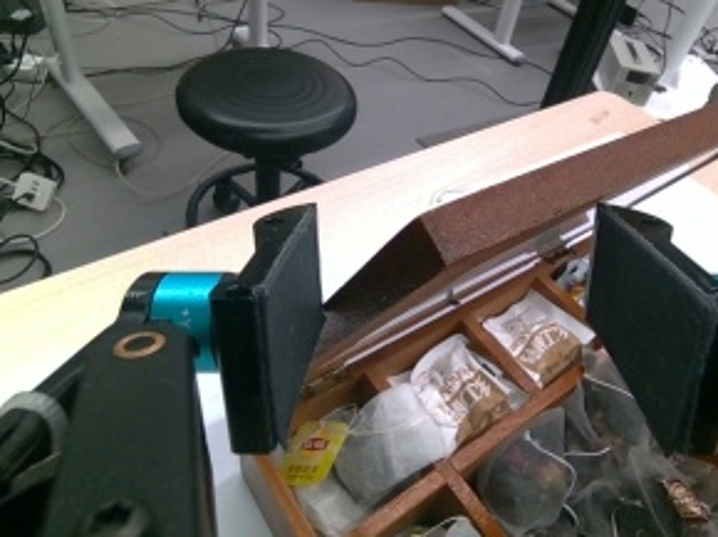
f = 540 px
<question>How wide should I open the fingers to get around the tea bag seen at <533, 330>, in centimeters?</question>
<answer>I'd estimate 4.3cm.</answer>
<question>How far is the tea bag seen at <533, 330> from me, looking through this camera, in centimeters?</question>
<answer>Around 30.0cm.</answer>
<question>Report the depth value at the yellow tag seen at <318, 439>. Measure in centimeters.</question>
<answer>23.8cm from the camera.</answer>
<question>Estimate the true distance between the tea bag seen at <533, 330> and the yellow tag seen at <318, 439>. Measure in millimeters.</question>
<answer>About 132mm apart.</answer>
